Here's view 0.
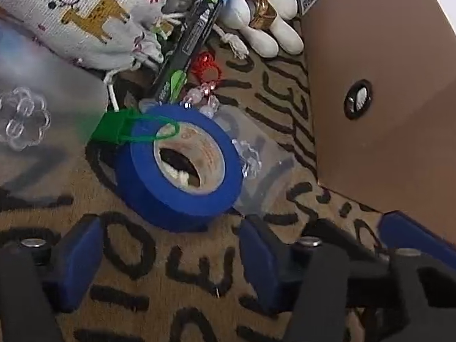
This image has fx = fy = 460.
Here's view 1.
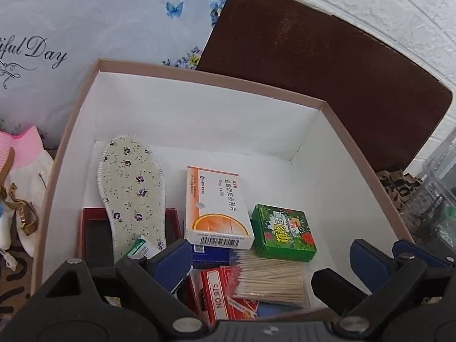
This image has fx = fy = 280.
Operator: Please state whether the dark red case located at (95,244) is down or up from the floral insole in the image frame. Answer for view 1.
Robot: Down.
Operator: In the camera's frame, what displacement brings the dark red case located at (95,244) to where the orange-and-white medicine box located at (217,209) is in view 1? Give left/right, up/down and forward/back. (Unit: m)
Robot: Right 0.11 metres; up 0.03 metres; forward 0.05 metres.
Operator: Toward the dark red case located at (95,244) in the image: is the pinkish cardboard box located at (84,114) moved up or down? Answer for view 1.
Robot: Down.
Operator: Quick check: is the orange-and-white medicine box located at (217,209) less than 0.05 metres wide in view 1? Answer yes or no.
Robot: No.
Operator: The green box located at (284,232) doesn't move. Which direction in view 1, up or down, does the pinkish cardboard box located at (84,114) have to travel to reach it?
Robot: Down.
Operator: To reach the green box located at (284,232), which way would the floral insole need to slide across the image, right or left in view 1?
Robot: Right.
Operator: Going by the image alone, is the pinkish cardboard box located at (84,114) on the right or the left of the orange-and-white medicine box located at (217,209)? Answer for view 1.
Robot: Left.
